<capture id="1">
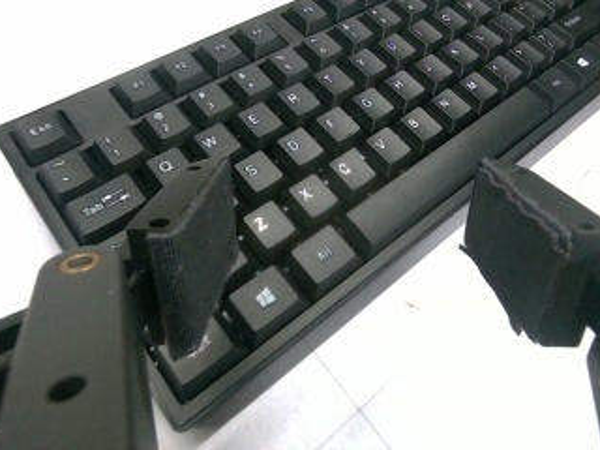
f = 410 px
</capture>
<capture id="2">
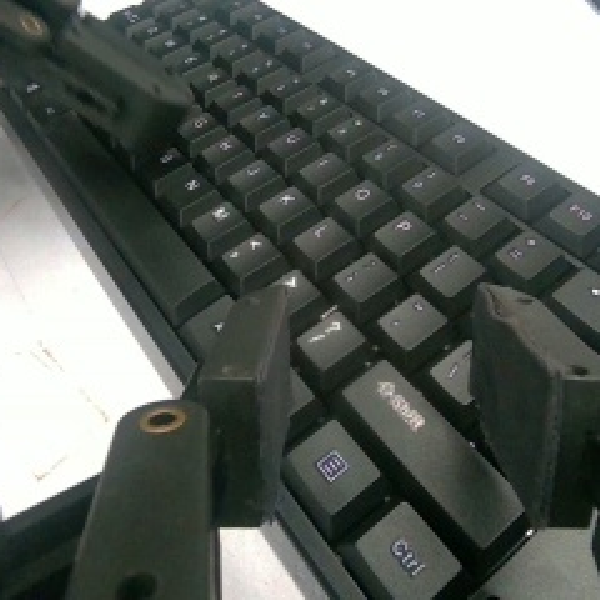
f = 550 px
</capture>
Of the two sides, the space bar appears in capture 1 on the right.
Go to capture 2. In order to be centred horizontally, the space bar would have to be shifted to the right.
